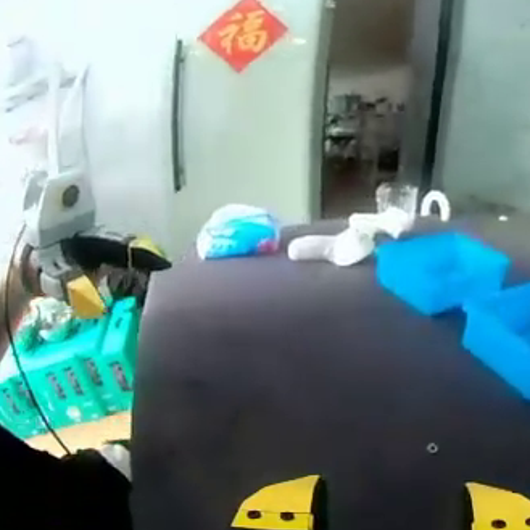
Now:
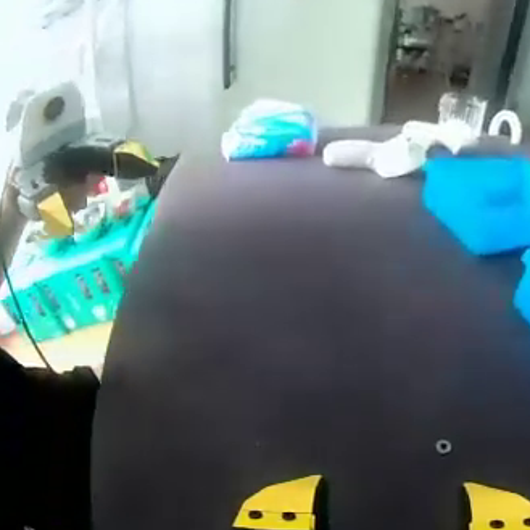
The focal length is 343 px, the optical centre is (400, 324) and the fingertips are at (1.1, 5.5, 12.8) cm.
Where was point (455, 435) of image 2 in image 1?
[438, 441]
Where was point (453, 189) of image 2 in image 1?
[401, 265]
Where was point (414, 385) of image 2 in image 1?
[397, 414]
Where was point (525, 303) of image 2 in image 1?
[472, 342]
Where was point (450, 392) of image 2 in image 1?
[425, 414]
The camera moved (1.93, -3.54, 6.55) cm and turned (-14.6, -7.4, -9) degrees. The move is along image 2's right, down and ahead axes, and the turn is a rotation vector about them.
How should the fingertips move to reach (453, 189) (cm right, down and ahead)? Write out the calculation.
Same point in image 1: (401, 265)
Lens distortion: too large to triangulate
Depth by eye ~ 31.3 cm
Right of the camera ~ 5.1 cm
Down from the camera ~ -13.2 cm
From the fingertips = (right, down, depth) - fingertips = (5.1, -13.2, 31.3) - (1.1, 5.5, 12.8) = (4.0, -18.7, 18.5) cm
Between the fingers? no
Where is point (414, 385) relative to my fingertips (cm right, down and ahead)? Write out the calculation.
Same point in image 1: (397, 414)
Lens distortion: small
Without the rotation = (397, 414) rotated by (14.6, 7.4, 9) degrees = (434, 327)
Disparity in y = 327 - 385 = -58 px
Pixels from centre = 327 - 324 = 3 px
Depth = (focal length * move down - pixels from centre * move ahead) / disparity = (343 * (-3.54) - 3 * 6.55) / (-58) = (-1214.22 - 19.65) / (-58) = -1233.87 / (-58) = 21.3 cm
Right of the camera = (x - centre x) * depth / focal length = (414 - 400) * 21.3 / 343 = 0.9 cm
Down from the camera = (y - centre y) * depth / focal length = (385 - 324) * 21.3 / 343 = 3.8 cm
From the fingertips = (right, down, depth) - fingertips = (0.9, 3.8, 21.3) - (1.1, 5.5, 12.8) = (-0.2, -1.7, 8.5) cm
Between the fingers? no
